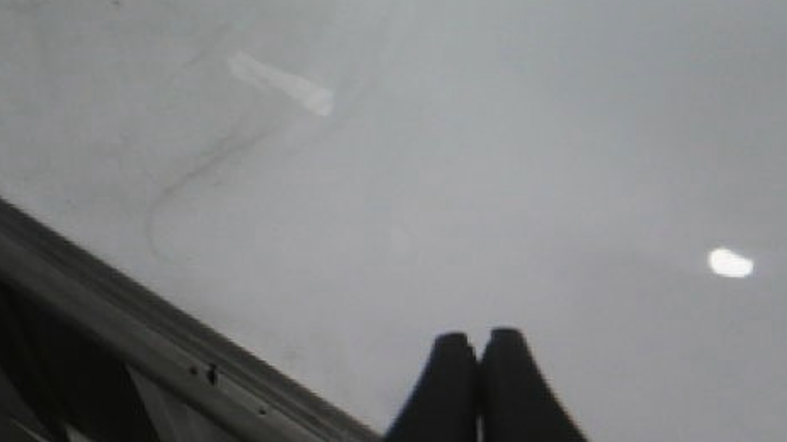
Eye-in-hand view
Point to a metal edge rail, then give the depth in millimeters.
(114, 328), 229 millimeters

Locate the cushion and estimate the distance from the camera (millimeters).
There isn't a cushion in this view.

